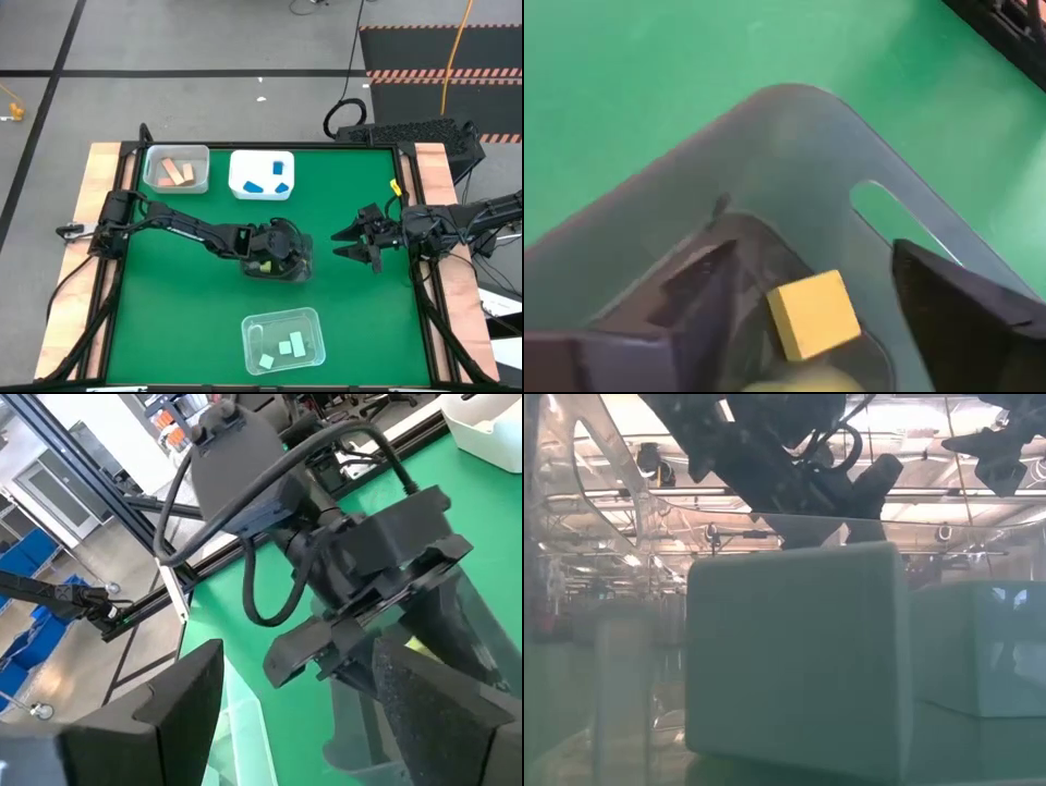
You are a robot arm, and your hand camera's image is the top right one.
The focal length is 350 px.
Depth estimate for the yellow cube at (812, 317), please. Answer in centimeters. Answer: ~13.7 centimetres
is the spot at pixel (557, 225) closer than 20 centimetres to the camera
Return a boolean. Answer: true
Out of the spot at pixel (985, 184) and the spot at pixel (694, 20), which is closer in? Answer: the spot at pixel (694, 20)
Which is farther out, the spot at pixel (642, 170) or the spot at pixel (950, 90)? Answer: the spot at pixel (950, 90)
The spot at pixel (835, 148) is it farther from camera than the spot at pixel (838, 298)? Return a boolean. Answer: true
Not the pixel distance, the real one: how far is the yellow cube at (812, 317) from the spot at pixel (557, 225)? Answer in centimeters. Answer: ~11.2 centimetres
